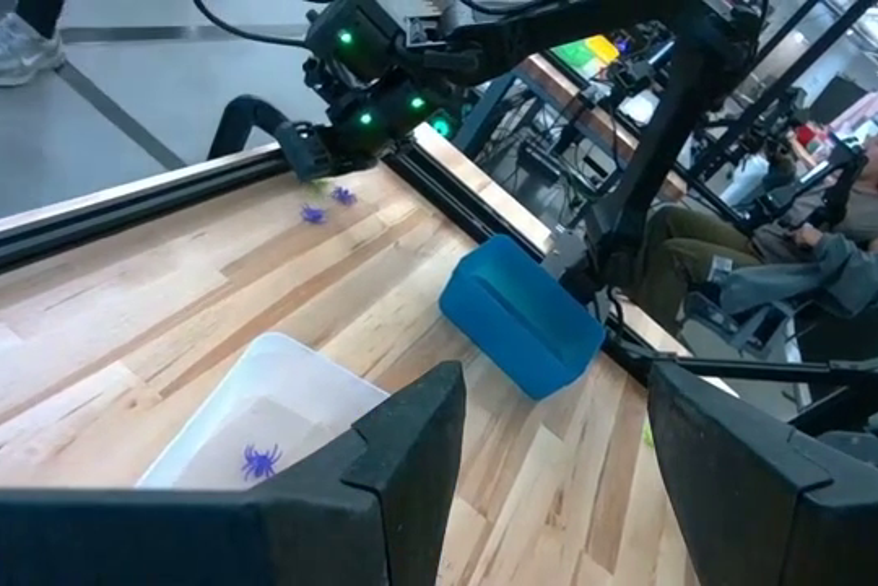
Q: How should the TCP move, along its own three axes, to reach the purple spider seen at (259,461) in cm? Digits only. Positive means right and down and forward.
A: [-20, 19, 22]
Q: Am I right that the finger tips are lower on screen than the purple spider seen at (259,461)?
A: no
